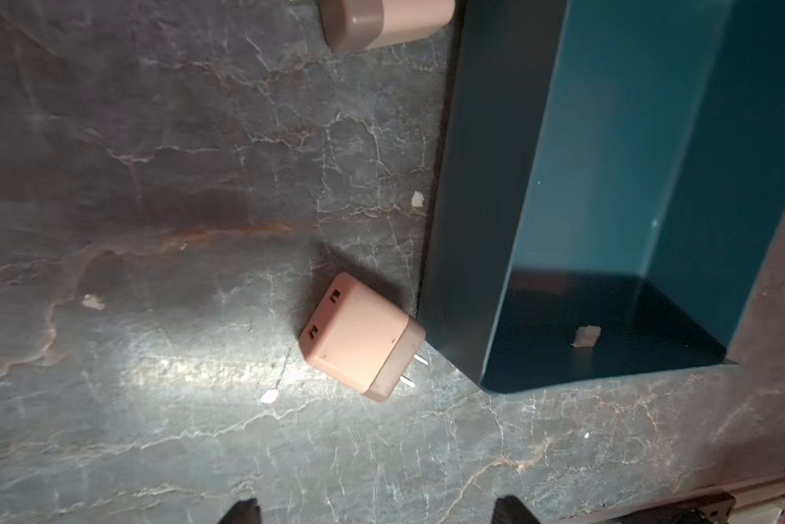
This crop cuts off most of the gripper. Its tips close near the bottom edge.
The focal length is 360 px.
how far is the pinkish-tan cube-shaped plastic plug at <360, 339> away from the gripper tips Answer: Approx. 7.3cm.
